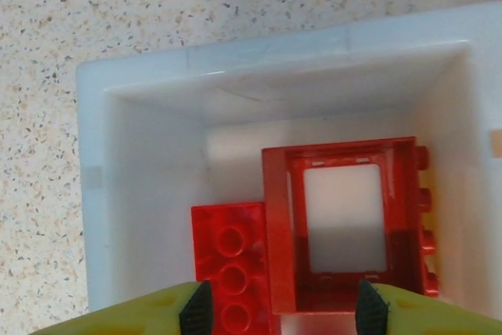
In this photo, the way the white bin at (146, 100) must go, left or right, to reach the red studded brick at (230, 276) is right.
Vertical direction of the white bin at (146, 100) from the red studded brick at (230, 276) in the frame: up
